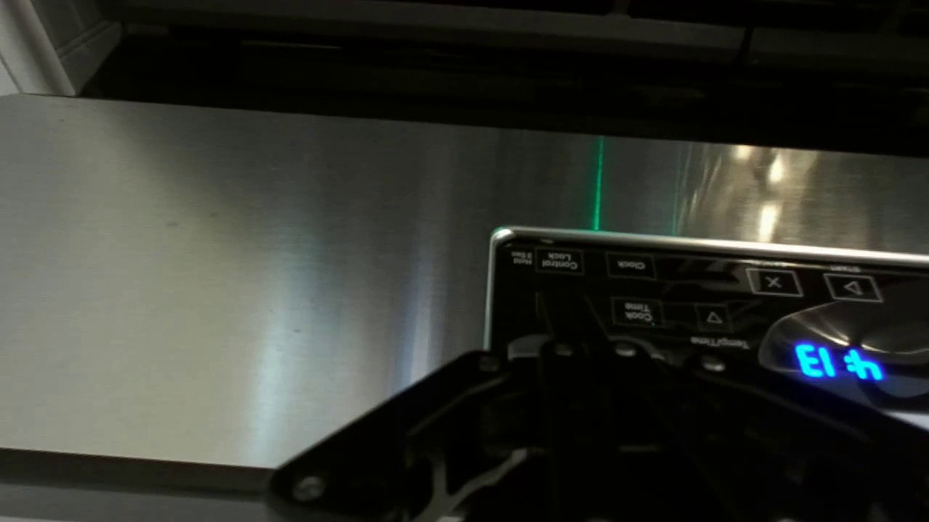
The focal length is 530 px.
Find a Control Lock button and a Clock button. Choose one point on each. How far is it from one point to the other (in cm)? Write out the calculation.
Control Lock button: pixel (559, 262), depth ≈ 20.5 cm
Clock button: pixel (631, 267), depth ≈ 20.5 cm
Offset across the image ≈ 2.8 cm
Depth offset = 20.5 - 20.5 = 0.0 cm
Distance = √(offset across the image² + depth offset²) = √(2.8² + 0.0²) = 2.8 cm
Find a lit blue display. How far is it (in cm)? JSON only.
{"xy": [837, 360], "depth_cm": 18.6}
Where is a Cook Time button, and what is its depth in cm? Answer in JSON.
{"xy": [637, 312], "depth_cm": 19.3}
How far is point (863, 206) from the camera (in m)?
0.229
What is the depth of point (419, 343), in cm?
18.2
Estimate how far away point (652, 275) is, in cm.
20.4
